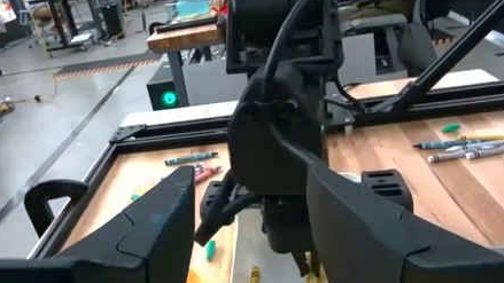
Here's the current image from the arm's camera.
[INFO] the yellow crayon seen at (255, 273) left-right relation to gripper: right
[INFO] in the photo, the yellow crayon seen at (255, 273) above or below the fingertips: below
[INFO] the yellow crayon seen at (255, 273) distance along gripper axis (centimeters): 21.8
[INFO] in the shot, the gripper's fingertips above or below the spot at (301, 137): below
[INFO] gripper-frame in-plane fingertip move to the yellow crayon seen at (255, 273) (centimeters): 2.6 to the right, 23.2 down
